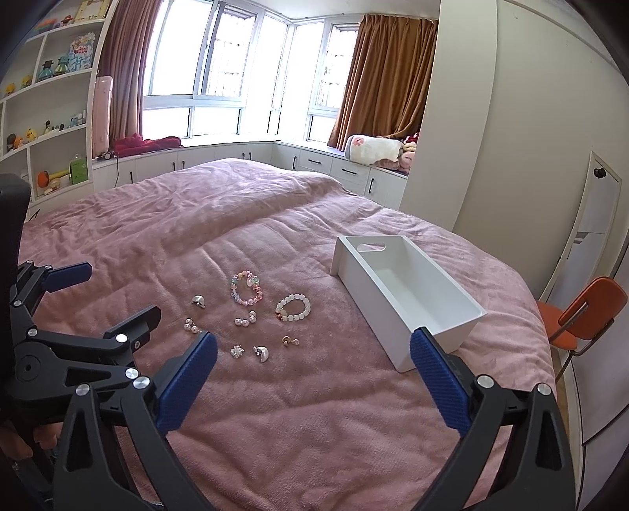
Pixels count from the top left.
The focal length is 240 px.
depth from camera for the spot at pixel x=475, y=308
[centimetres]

35.7 cm.

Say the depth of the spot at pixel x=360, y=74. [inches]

72.4 in.

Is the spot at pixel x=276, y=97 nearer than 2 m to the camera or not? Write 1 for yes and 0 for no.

0

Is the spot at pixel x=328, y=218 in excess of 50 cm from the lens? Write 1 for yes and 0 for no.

1

